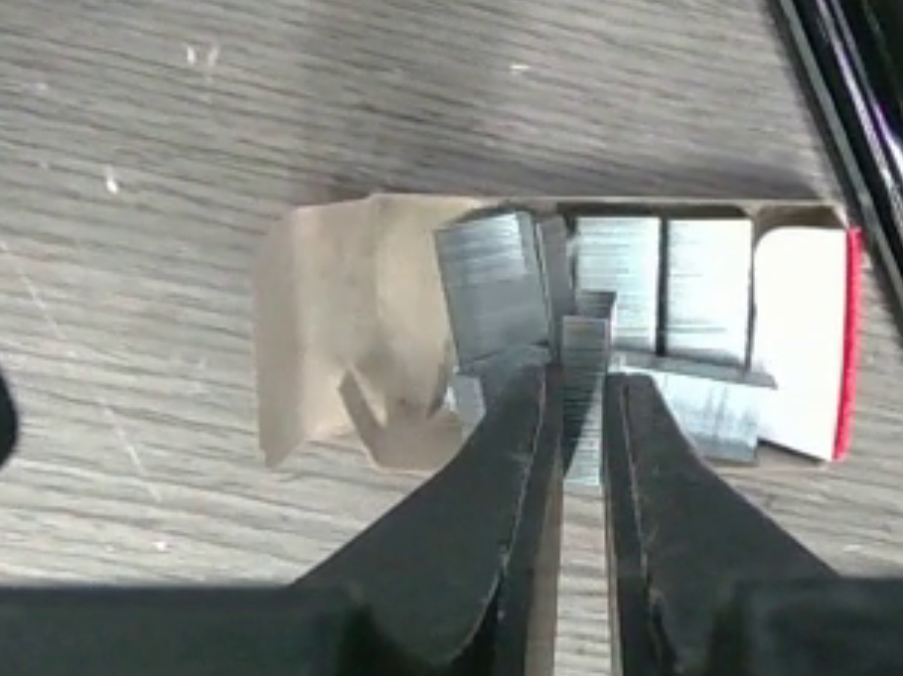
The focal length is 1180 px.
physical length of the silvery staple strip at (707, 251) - 20 millimeters
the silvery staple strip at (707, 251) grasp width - 12 millimeters
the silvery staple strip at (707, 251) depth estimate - 165 millimeters
